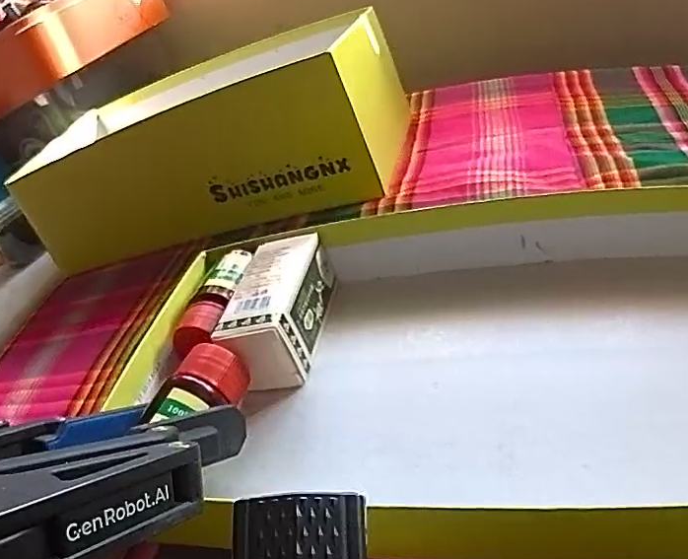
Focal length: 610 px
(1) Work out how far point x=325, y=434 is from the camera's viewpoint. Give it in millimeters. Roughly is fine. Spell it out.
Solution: two hundred twenty millimetres
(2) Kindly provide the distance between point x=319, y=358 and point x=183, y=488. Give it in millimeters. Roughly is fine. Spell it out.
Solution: one hundred twenty-six millimetres
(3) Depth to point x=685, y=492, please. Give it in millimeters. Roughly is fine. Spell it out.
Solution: one hundred fifty-four millimetres
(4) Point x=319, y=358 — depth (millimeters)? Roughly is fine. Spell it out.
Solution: two hundred fifty-seven millimetres
